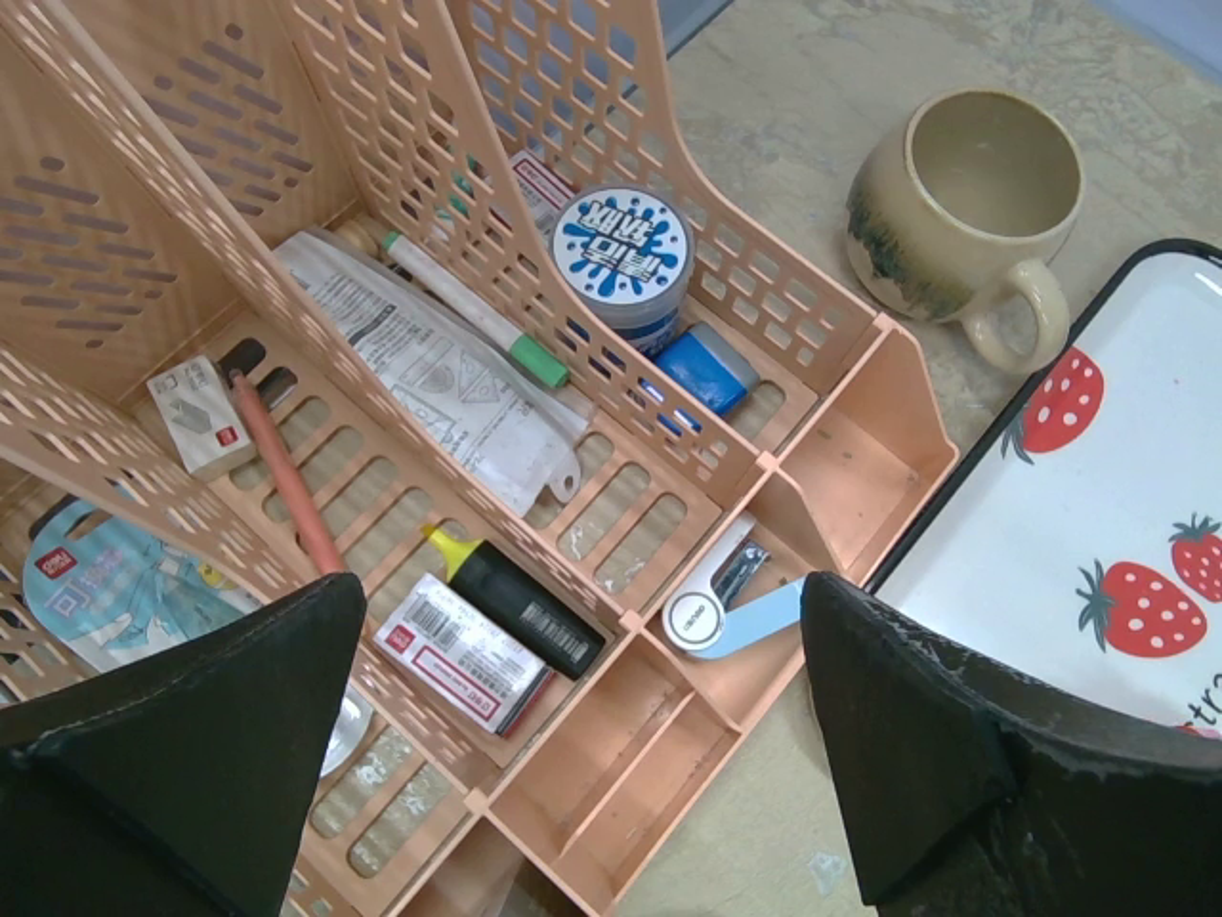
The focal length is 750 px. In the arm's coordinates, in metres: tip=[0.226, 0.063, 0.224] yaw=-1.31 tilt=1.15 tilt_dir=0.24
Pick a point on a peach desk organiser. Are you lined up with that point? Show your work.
Peach desk organiser: at (134, 109)
Spot straight below the gripper: (576, 656)
Error right in the image ≈ -0.102 m
Error up in the image ≈ 0.105 m
Image right, in the arm's axes = (cos(yaw), sin(yaw)) = (cos(-1.31), sin(-1.31)) = (0.258, -0.966)
Image up, in the arm's axes = (-sin(yaw), cos(yaw)) = (0.966, 0.258)
Move = error right * image right + error up * image up = -0.102 * (0.258, -0.966) + 0.105 * (0.966, 0.258) = (0.075, 0.126) m
Goal = tip + move = (0.226, 0.063) + (0.075, 0.126) = (0.301, 0.189) m
Distance to move = sqrt(0.075^2 + 0.126^2) = 0.147 m
Lined up (within 0.02 m)? 0.147 >= 0.02, so no
